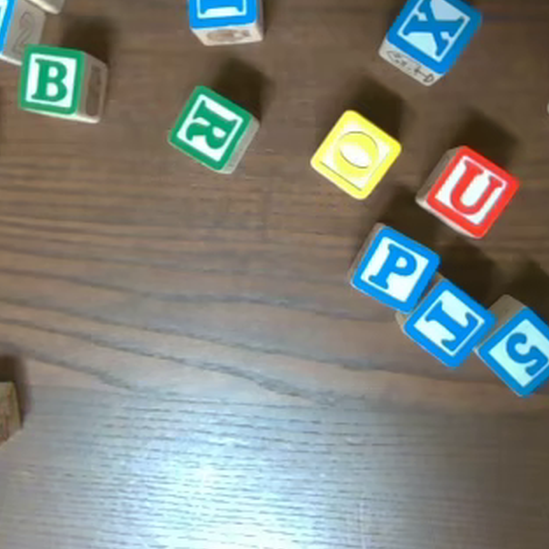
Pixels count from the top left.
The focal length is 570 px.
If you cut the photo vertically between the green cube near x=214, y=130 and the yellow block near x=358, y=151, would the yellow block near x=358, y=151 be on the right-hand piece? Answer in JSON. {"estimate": "yes"}
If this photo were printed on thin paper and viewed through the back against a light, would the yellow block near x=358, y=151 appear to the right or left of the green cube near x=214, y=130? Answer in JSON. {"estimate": "left"}
